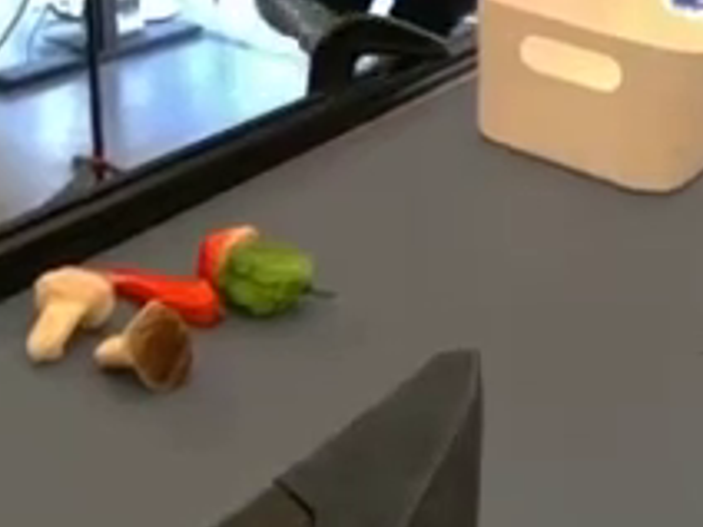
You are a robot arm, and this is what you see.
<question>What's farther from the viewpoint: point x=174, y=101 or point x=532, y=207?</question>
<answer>When point x=174, y=101 and point x=532, y=207 are compared by camera distance, the farther is point x=174, y=101.</answer>
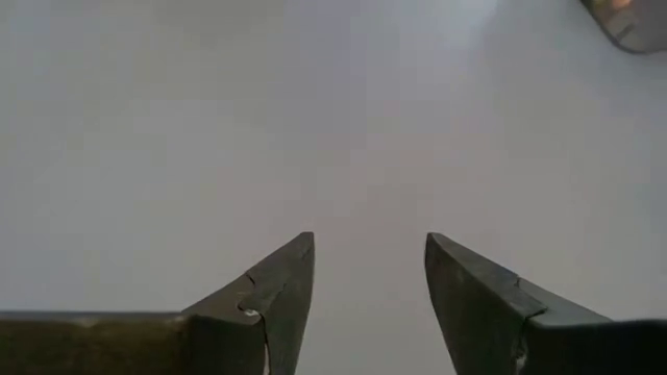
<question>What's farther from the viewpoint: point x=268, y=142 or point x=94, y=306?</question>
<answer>When point x=268, y=142 and point x=94, y=306 are compared by camera distance, the farther is point x=268, y=142.</answer>
